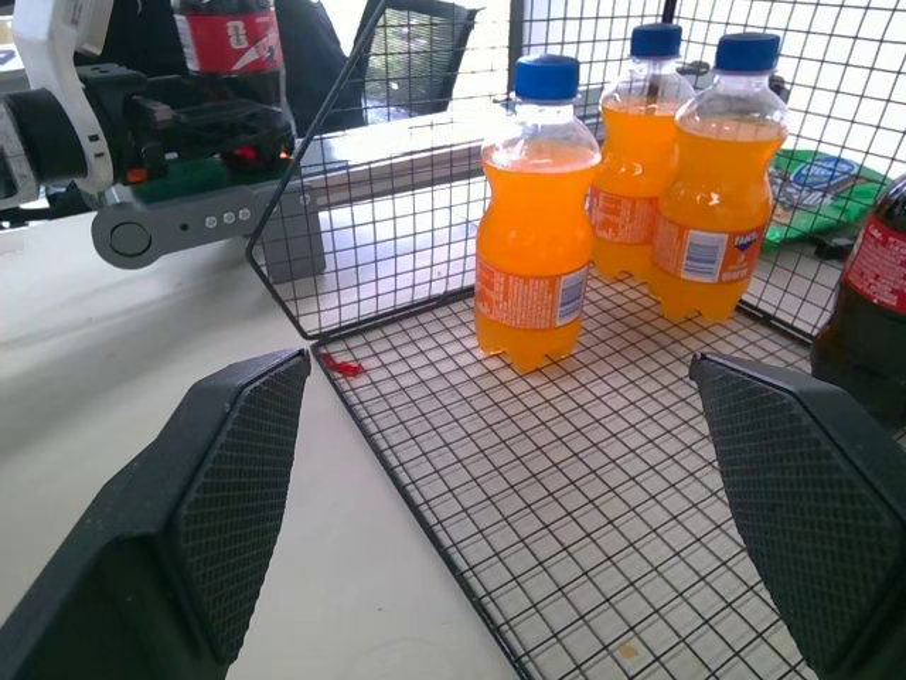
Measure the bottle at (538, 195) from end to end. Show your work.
Actual size: about 16.2 cm
Edge pixels: (529, 370), (546, 53)
Size in the image = sqrt((546 - 529)^2 + (370 - 53)^2) = 317 px
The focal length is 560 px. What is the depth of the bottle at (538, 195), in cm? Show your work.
Depth = focal length * actual size / size in the image = 560 * 16.2 / 317 = 28.6 cm
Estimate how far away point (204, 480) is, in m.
0.061
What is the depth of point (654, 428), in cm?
28.1
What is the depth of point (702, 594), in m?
0.209
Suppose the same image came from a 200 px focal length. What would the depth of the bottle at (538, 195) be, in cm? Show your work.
Depth = focal length * actual size / size in the image = 200 * 16.2 / 317 = 10.2 cm
